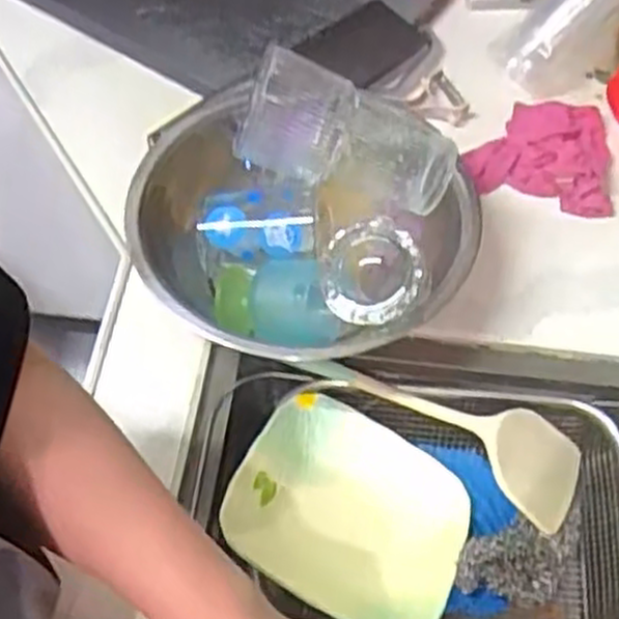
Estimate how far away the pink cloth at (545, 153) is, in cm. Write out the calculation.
Edge pixels: (460, 159), (611, 159)
True span ≈ 14.5 cm
Apparent span = 611 - 460 = 151 px
Focal length ≈ 830 px
Distance = focal length × true span / apparent span = 830 × 14.5 / 151 = 79.7 cm
